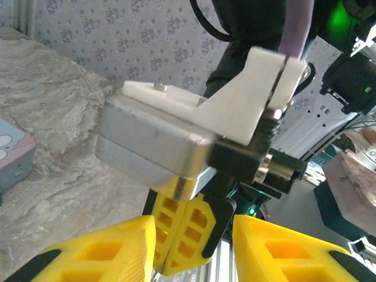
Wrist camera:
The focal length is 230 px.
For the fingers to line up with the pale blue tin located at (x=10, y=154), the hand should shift 26.2 cm left.
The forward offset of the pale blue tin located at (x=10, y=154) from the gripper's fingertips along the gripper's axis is 21.5 cm.
